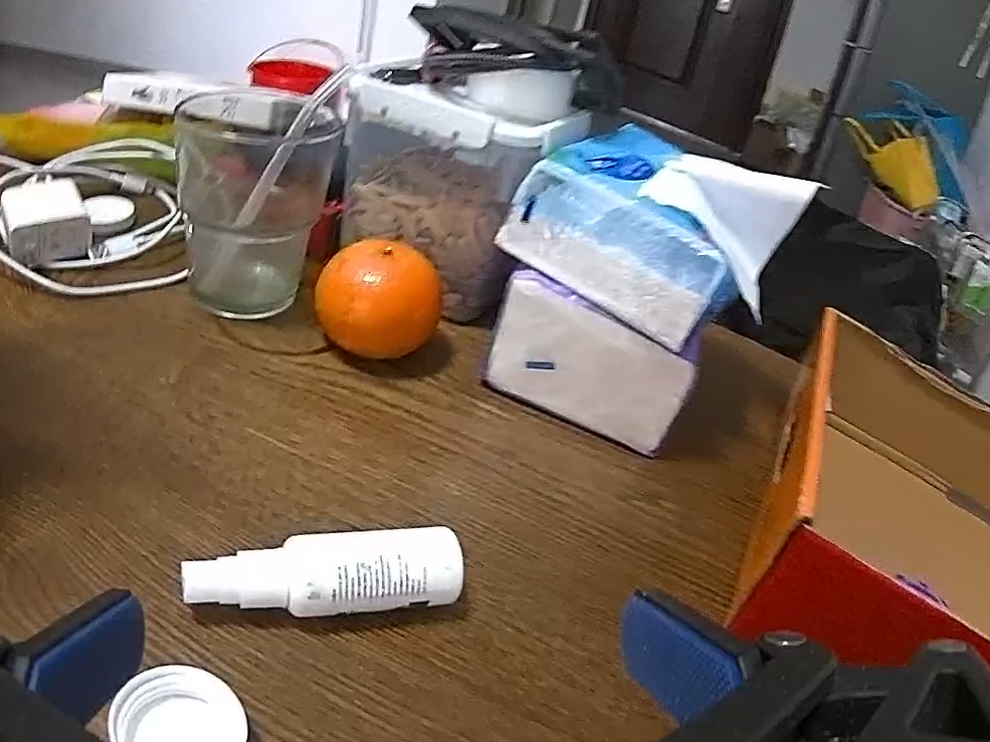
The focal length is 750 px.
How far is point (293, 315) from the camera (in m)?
0.407
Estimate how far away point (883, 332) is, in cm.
121.6
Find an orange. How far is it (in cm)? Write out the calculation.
Position in the image: (375, 287)
Opposite edges: (315, 299), (440, 299)
Size in pixels = 440 − 315 = 125 px
Physical size ≈ 6.2 cm
Distance = focal length × physical size / size in pixels = 750 × 6.2 / 125 = 37.2 cm
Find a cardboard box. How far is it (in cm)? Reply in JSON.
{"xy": [911, 519], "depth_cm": 35.9}
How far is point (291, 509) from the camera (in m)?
0.298
